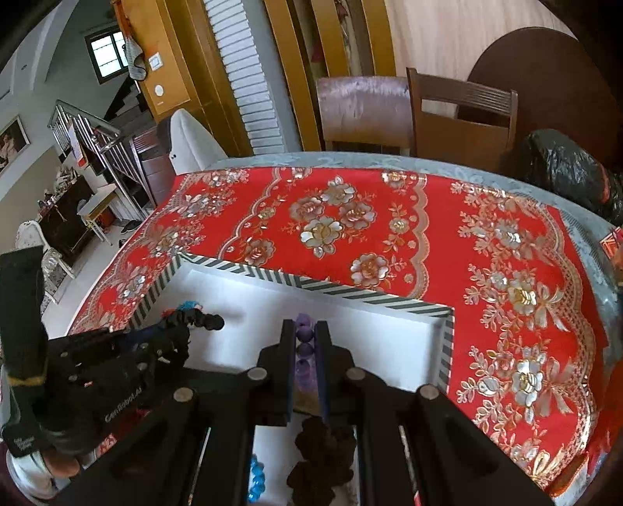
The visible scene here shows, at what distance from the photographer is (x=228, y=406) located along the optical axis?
62 millimetres

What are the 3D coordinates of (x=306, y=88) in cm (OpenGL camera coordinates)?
(2.2, 69.6, -74.5)

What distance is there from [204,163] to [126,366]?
0.89m

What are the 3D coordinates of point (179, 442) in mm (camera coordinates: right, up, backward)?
(-33, -48, -46)

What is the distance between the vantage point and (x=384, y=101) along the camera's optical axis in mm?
624

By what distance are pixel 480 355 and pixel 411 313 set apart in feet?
0.29

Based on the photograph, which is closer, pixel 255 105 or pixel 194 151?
pixel 194 151

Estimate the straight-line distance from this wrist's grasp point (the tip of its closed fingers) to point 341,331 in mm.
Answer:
98

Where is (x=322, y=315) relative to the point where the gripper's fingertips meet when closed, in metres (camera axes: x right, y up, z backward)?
(0.020, -0.012, -0.102)

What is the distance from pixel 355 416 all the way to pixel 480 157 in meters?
0.85

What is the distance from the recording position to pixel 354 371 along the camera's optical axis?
0.263 feet

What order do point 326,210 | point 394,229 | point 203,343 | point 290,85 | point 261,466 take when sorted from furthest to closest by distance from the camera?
1. point 290,85
2. point 326,210
3. point 394,229
4. point 203,343
5. point 261,466

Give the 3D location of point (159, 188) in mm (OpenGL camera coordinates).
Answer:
(-679, 371, -953)

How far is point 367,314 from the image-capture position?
22.0 cm

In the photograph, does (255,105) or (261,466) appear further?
(255,105)

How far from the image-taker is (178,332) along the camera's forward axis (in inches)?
6.78

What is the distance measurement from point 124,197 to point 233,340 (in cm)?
253.2

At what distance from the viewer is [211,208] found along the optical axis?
0.42 m

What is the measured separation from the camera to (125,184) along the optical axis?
1694 mm

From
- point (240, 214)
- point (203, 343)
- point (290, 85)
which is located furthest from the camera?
point (290, 85)

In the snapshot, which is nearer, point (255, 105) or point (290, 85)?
point (290, 85)

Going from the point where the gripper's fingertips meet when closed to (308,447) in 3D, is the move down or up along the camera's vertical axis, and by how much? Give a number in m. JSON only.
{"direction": "down", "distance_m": 0.099}

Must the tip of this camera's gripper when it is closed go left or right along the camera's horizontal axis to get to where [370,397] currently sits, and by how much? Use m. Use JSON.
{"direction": "right", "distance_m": 0.021}

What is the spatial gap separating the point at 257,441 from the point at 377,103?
90.0 cm

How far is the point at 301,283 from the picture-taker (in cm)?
23.1

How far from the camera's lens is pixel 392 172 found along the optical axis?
0.36m

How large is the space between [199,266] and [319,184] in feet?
0.78
